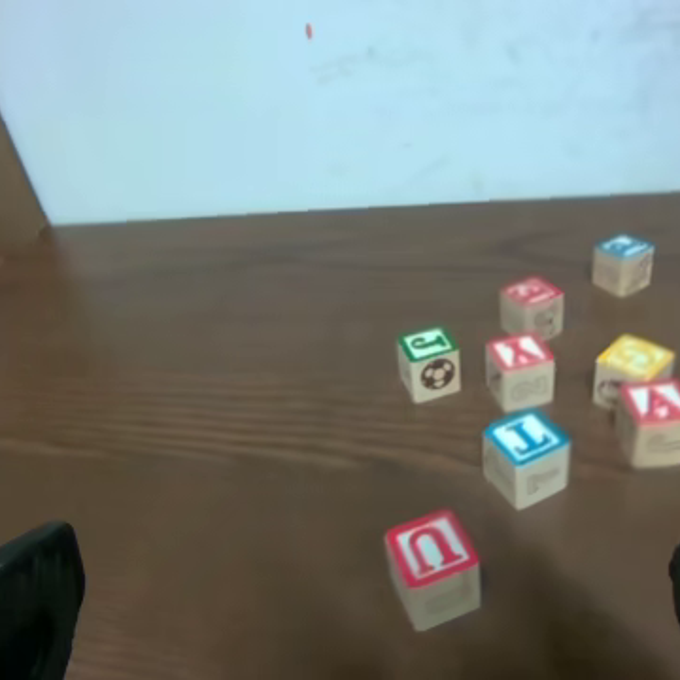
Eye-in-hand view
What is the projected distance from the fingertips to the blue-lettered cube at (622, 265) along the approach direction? 32.3 cm ahead.
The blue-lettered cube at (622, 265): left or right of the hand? The blue-lettered cube at (622, 265)? right.
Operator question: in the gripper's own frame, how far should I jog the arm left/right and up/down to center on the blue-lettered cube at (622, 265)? Move the gripper 16.8 cm to the right and 6.4 cm down.
